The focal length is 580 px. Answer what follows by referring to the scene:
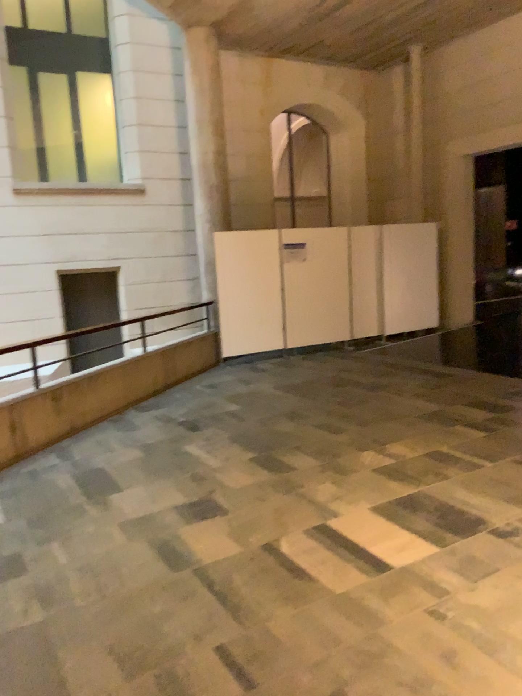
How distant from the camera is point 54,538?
336 cm

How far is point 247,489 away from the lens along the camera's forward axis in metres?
3.89

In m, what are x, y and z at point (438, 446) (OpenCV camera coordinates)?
(1.35, 0.77, 4.44)

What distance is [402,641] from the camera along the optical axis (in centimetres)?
231

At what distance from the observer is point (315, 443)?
4719mm

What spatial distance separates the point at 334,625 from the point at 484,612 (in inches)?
25.5

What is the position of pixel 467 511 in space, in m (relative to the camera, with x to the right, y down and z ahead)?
(1.21, 0.97, 3.38)

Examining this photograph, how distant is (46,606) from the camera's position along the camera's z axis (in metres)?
2.70

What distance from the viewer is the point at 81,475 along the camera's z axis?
169 inches

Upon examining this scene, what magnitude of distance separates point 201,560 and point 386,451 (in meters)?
1.91

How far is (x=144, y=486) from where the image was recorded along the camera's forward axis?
4027 mm

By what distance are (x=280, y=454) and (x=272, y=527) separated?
1218 millimetres

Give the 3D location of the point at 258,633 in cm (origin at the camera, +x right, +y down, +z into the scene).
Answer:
(-2, 120, 240)

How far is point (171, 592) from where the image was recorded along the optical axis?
273 cm

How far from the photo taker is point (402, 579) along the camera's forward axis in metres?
2.74

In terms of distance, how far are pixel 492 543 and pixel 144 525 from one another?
196 centimetres
